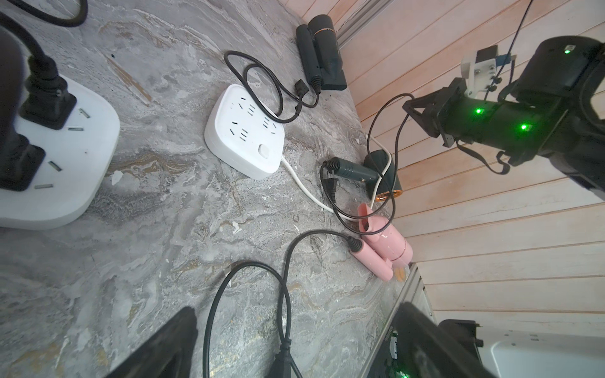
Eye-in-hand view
Seen from the camera, the spot at pixel column 223, row 128 lies at a depth of 231 mm.
The actual distance between the spot at pixel column 238, row 217 and the spot at pixel column 498, row 86 is close to 480 mm.
The distance from the camera to the spot at pixel column 201, row 56 comes out to 275 mm.
Of the spot at pixel column 498, row 86 and the spot at pixel column 524, row 88, the lower depth value goes to the spot at pixel column 524, row 88.
The distance of the spot at pixel column 201, row 56 from the spot at pixel column 295, row 342 is about 359 mm.
From the look of it, the spot at pixel column 295, row 342 is 260 mm from the camera.
In the comparison between the spot at pixel column 299, row 37 and the spot at pixel column 238, row 217, the closer to the camera is the spot at pixel column 238, row 217.
